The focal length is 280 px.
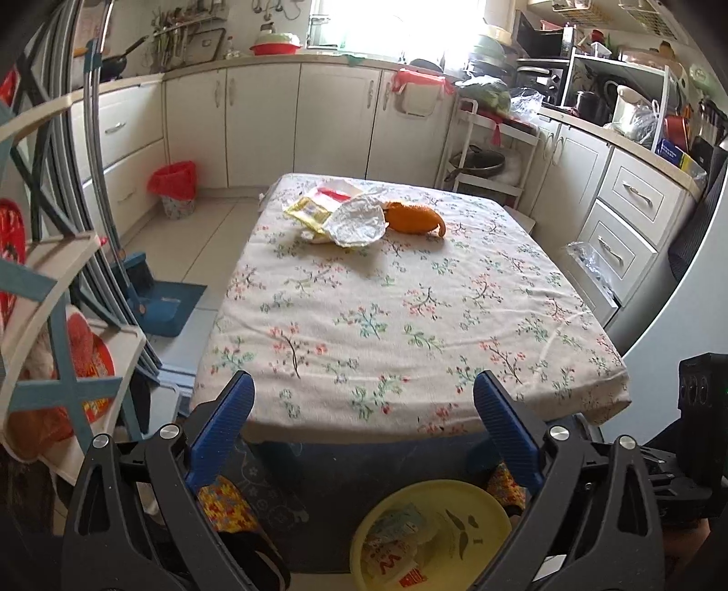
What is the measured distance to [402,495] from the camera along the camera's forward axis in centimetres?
28.7

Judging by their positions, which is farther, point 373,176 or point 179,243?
point 373,176

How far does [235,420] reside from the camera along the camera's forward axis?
9.1 cm

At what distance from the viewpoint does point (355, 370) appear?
0.725ft

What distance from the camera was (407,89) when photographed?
0.938 m

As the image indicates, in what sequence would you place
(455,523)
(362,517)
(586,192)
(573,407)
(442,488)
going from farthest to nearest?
(586,192) → (362,517) → (455,523) → (442,488) → (573,407)

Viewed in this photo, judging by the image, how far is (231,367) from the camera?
0.661 feet

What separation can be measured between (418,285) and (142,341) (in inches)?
15.13

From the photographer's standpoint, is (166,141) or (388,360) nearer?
(388,360)

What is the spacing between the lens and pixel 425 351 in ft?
0.811

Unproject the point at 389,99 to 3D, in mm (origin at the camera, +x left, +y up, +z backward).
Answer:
(-125, 914, -1066)

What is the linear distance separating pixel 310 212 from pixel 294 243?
0.048 m

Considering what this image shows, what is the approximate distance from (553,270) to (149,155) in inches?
63.80

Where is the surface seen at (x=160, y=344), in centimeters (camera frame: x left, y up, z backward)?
(59.5, -14.2, -66.2)

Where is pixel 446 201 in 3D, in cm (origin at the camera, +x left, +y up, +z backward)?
(-17.6, 19.8, -54.4)

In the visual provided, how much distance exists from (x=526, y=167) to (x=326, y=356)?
135.9 centimetres

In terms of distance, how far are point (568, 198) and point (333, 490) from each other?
1.247 m

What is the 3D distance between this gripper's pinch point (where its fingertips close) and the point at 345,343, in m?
0.113

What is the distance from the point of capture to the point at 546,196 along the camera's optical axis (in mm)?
983

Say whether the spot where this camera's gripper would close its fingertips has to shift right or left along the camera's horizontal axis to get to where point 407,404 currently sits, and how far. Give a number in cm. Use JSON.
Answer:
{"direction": "right", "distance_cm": 3.5}

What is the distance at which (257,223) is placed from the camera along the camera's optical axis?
14.79 inches

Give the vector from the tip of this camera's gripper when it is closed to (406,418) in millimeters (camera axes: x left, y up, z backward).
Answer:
(-34, -57, -65)

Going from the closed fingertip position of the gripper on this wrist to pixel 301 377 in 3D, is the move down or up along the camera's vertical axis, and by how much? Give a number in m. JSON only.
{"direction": "down", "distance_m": 0.028}

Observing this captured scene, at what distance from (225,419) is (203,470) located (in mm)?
24

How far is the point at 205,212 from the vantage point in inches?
49.03

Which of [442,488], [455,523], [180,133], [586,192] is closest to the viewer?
[442,488]
